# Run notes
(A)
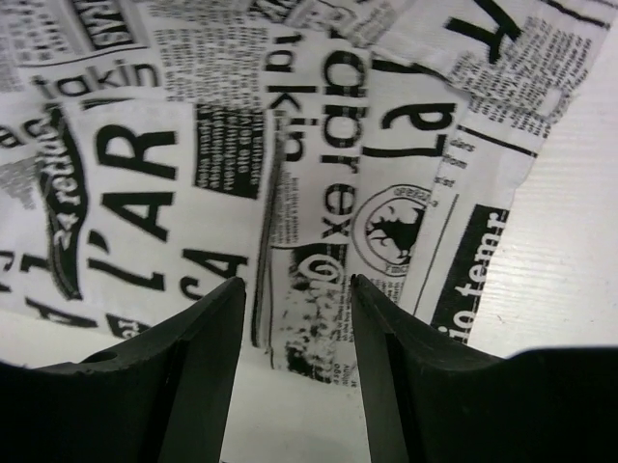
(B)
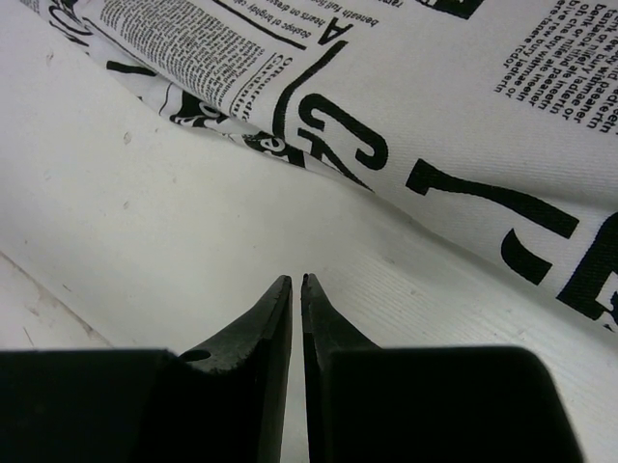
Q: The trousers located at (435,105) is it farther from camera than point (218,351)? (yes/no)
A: yes
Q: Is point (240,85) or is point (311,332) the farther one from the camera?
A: point (240,85)
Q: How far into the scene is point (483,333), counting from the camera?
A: 18.3 cm
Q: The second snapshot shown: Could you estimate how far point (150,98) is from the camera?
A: 22.2 cm
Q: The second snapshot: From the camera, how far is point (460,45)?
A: 13.1 cm
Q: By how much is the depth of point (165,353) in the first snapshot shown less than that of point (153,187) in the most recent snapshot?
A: 17.6 cm
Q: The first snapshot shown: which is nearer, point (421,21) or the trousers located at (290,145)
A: point (421,21)
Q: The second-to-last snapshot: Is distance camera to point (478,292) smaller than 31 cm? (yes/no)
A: yes
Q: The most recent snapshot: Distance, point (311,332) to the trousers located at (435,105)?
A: 8.5 cm
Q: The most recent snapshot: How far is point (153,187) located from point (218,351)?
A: 20.3 cm
